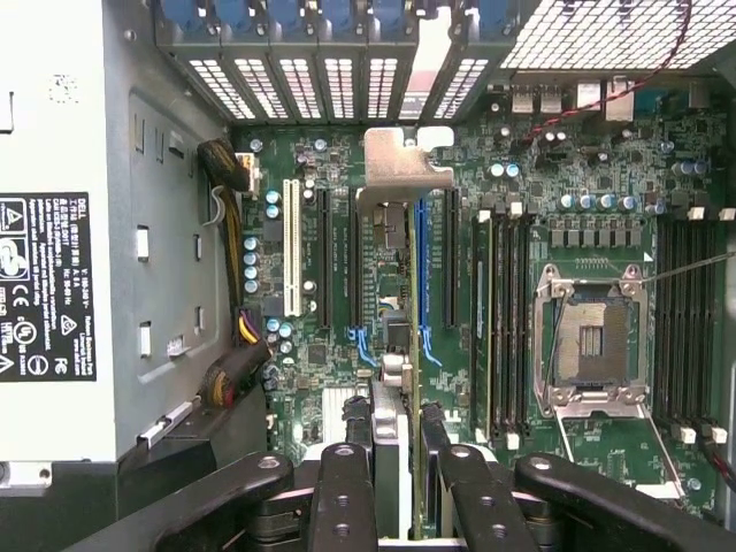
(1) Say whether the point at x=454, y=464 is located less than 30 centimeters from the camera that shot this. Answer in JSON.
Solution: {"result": true}
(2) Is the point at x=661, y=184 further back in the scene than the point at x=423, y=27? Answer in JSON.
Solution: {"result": true}
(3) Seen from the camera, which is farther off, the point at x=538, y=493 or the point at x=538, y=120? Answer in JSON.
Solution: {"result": "point at x=538, y=120"}
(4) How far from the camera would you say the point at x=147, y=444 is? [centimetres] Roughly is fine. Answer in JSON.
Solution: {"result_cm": 17}
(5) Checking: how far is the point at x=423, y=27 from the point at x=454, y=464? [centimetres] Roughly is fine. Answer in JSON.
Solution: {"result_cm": 17}
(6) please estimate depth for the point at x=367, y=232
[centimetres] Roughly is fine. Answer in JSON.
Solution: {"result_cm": 30}
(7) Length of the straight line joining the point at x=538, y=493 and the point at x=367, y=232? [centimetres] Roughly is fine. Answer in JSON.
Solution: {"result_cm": 22}
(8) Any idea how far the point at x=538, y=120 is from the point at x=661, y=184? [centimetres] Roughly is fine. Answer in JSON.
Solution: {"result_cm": 9}
